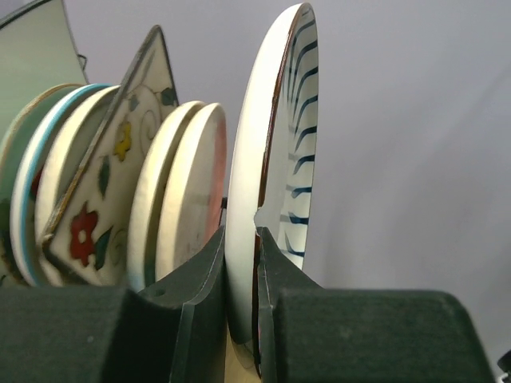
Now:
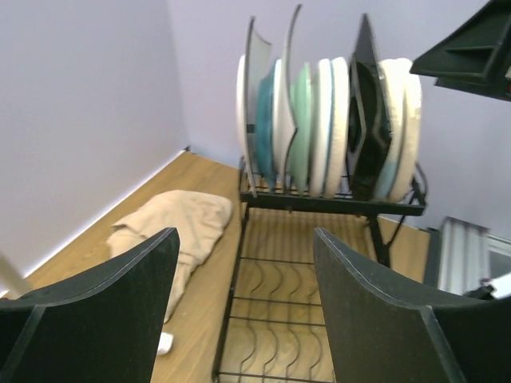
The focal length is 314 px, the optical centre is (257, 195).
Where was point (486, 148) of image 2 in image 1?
[378, 238]
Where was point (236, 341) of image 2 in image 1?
out of view
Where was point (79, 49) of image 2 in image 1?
out of view
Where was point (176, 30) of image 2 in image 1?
hidden
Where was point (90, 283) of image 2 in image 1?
on the gripper
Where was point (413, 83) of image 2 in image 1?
[192, 142]
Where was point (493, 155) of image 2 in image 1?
[385, 248]
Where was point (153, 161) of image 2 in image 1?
out of view
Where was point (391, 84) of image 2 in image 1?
[159, 138]
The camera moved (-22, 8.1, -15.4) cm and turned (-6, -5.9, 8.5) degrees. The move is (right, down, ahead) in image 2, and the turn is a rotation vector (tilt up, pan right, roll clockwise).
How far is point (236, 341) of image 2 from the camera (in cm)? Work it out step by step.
Match in image 1: out of view, so can't triangulate
Estimated depth ≈ 50.9 cm
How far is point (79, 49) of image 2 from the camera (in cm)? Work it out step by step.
Match in image 1: out of view, so can't triangulate
Estimated depth ≈ 58.0 cm
